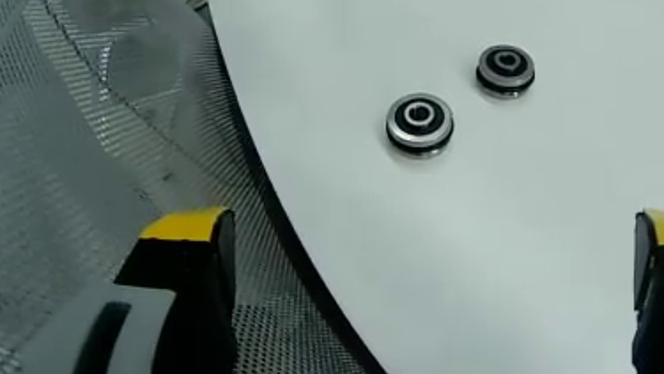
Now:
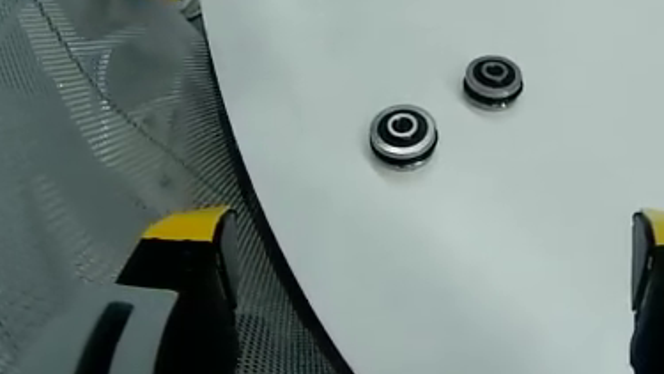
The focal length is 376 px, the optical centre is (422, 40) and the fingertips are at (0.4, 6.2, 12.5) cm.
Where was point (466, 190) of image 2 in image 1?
[478, 181]
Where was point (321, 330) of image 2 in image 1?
[342, 319]
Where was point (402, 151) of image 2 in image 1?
[419, 139]
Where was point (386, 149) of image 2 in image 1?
[403, 137]
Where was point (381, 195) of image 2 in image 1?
[397, 184]
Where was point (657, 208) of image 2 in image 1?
[660, 208]
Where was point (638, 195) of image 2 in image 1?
[641, 190]
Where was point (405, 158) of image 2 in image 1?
[422, 146]
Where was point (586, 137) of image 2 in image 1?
[596, 126]
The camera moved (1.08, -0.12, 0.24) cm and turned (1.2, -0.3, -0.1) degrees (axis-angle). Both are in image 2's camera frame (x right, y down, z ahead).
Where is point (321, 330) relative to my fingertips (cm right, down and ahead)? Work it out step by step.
Same point in image 1: (342, 319)
Lens distortion: too large to triangulate
Depth ≈ 15.5 cm
Right of the camera ≈ -5.5 cm
Down from the camera ≈ 15.8 cm
From the fingertips = (right, down, depth) − fingertips = (-5.5, 15.8, 15.5) − (0.4, 6.2, 12.5) = (-5.9, 9.6, 3.0) cm
Between the fingers? no
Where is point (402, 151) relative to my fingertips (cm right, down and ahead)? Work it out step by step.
Same point in image 1: (419, 139)
Lens distortion: small
Corrected for the turn = (419, 139) rotated by (-1.2, 0.3, 0.1) degrees = (421, 147)
Disparity in x = 421 − 402 = 19 px
Pixels from centre = 421 − 422 = -1 px
Depth = (focal length × move right − pixels from centre × move ahead) / disparity = (376 × 1.08 − (-1) × 0.24) / 19 = (406.08 − (-0.24)) / 19 = 406.32 / 19 = 21.4 cm
Right of the camera ≈ -1.2 cm
Down from the camera ≈ 6.5 cm
From the fingertips = (right, down, depth) − fingertips = (-1.2, 6.5, 21.4) − (0.4, 6.2, 12.5) = (-1.6, 0.3, 8.9) cm
Between the fingers? no
